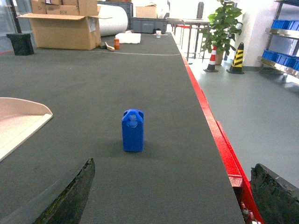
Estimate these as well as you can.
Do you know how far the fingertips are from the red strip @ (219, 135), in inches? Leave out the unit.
17.1
